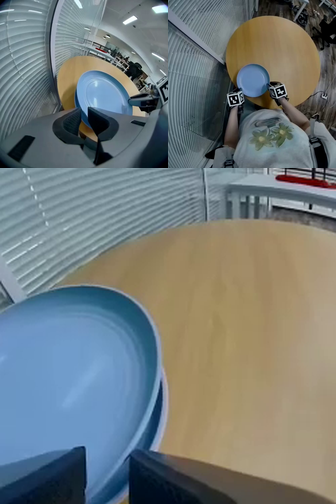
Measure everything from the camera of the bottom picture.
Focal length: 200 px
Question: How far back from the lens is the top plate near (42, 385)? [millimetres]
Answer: Its depth is about 153 mm.

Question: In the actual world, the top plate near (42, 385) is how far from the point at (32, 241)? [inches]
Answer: My estimate is 16.0 in.

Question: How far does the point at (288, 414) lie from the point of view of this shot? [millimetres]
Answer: 194 mm or so.

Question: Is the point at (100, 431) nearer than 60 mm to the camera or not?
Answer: no

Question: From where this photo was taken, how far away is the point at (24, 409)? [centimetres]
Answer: Around 13.9 cm.

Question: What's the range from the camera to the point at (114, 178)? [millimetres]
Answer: I'd say 530 mm.

